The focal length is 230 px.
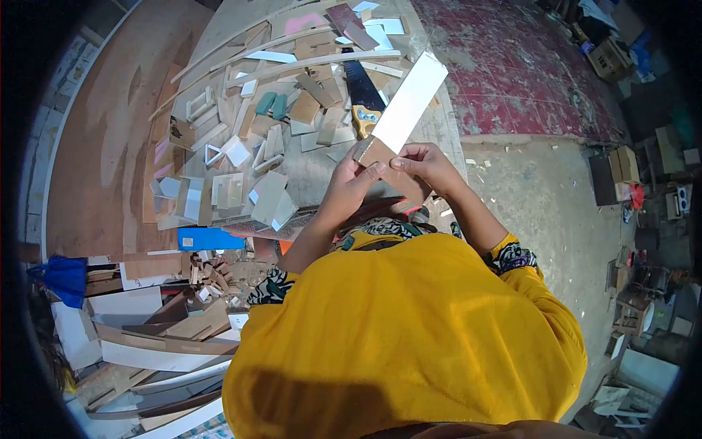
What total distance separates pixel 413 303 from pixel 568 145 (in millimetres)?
1980

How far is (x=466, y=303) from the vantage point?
0.194 m

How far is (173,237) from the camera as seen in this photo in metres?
0.947

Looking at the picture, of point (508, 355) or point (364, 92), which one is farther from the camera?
point (364, 92)

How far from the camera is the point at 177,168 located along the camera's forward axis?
623 millimetres

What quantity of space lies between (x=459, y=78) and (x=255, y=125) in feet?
4.332

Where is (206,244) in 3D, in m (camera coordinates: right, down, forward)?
(-0.980, 0.112, 1.162)

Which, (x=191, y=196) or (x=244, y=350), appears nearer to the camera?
(x=244, y=350)

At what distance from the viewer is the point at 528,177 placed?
49.02 inches

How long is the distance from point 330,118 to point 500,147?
4.001 ft

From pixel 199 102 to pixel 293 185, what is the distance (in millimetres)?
575

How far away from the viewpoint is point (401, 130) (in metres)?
0.325

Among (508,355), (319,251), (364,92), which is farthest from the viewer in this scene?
(364,92)

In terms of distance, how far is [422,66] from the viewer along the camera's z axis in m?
0.272

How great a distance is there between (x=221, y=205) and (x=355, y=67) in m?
0.594

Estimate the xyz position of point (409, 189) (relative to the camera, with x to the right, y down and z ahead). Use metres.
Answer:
(0.080, -0.065, 0.381)

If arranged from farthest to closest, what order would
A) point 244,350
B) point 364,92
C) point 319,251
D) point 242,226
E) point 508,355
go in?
point 242,226
point 364,92
point 319,251
point 244,350
point 508,355

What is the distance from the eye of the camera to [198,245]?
43.98 inches

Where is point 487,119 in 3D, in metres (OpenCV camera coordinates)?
(0.781, -0.679, 1.143)

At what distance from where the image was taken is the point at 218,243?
1207 millimetres

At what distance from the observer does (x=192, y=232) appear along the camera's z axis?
1.069m

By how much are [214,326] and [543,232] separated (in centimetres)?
235.1

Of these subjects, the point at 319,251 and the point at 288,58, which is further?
the point at 288,58
